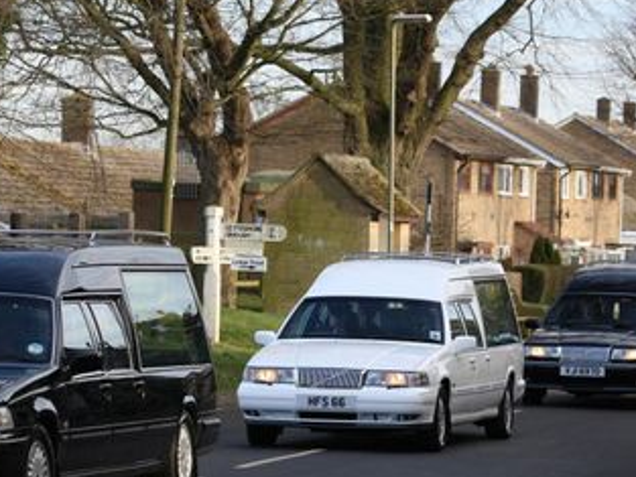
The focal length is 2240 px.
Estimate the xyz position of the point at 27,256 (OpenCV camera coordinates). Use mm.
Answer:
(-1922, 121, 14797)

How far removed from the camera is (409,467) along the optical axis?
19890mm

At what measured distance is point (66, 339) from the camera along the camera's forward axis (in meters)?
14.2

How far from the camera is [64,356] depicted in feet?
46.2

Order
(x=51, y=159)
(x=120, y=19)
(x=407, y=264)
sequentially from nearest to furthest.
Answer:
(x=407, y=264) → (x=120, y=19) → (x=51, y=159)

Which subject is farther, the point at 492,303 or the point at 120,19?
the point at 120,19

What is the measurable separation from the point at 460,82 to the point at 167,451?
3113 centimetres

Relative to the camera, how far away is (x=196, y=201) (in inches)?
2811

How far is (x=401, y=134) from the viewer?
48.0m

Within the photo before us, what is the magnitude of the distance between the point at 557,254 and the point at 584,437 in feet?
177

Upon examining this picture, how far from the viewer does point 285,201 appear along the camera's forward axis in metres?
54.5

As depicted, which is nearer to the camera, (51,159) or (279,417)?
(279,417)

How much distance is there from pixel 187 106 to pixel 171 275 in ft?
92.2

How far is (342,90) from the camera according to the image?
4687 cm

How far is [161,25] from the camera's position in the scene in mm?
39158

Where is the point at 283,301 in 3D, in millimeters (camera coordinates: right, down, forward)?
(-815, 1486, 52771)

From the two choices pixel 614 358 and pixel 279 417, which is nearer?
pixel 279 417

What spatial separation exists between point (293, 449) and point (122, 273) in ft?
21.0

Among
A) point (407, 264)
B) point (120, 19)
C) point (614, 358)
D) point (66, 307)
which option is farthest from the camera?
point (120, 19)

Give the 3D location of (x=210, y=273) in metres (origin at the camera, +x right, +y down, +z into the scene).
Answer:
(-1.79, 0.57, 37.09)

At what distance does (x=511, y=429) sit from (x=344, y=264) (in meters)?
2.77

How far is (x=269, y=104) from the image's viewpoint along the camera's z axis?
4543 cm

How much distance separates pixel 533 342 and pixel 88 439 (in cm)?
1638
